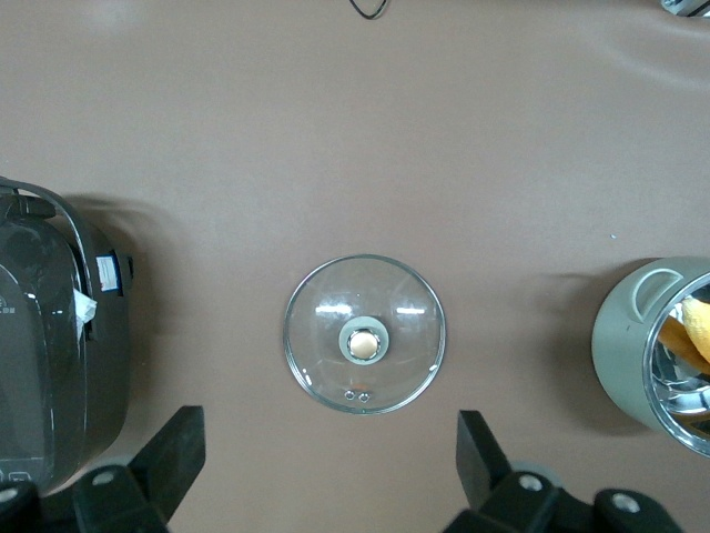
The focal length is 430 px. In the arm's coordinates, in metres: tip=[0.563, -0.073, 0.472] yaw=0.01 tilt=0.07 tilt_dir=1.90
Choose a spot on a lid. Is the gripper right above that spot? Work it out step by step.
Lid: pixel (366, 324)
Where the gripper would land: (359, 305)
Gap right in the image ≈ 0.011 m
Gap up in the image ≈ -0.022 m
Image right, in the arm's axes = (cos(yaw), sin(yaw)) = (cos(0.01), sin(0.01)) = (1.000, 0.010)
Image up, in the arm's axes = (-sin(yaw), cos(yaw)) = (-0.010, 1.000)
Move = gap right × image right + gap up × image up = 0.011 × (1.000, 0.010) + (-0.022) × (-0.010, 1.000) = (0.011, -0.022) m
New position = tip + move = (0.563, -0.073) + (0.011, -0.022) = (0.574, -0.095) m
Length of the move = √(0.011² + (-0.022)²) = 0.025 m
Lined up (within 0.02 m)? 0.025 ≥ 0.02, so no
